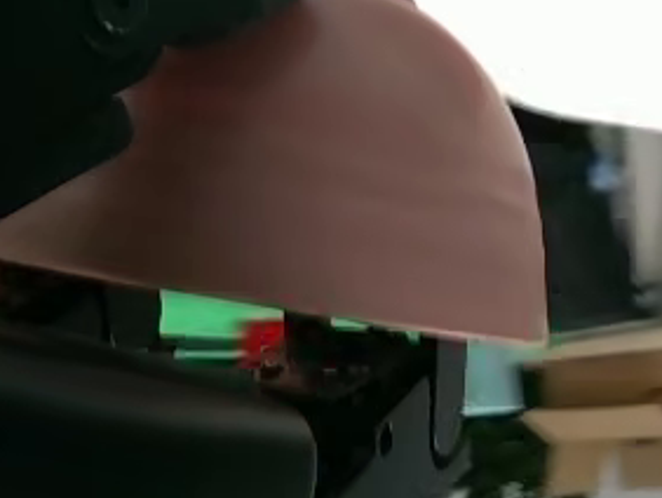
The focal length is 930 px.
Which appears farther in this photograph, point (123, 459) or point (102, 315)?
point (102, 315)

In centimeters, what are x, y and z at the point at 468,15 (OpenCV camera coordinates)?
(7.7, -13.1, 51.3)

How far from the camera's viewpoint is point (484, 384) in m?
1.008

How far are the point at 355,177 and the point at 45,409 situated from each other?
0.196 ft

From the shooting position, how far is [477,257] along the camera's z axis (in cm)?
12.9

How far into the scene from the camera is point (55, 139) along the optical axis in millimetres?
85

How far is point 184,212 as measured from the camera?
114mm

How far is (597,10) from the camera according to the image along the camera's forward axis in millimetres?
518

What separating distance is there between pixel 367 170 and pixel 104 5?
0.144ft

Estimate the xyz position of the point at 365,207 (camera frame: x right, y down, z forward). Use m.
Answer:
(0.004, -0.005, 0.118)

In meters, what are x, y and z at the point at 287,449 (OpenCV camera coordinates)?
(-0.004, 0.018, 0.084)

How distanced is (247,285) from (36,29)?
4.3cm

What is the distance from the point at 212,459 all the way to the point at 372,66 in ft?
0.202

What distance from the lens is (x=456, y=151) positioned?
0.419 feet

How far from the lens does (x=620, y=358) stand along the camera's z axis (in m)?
2.063

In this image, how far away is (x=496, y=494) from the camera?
376.0 centimetres

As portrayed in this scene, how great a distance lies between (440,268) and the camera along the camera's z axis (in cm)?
12.4

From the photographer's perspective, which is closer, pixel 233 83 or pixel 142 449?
pixel 142 449
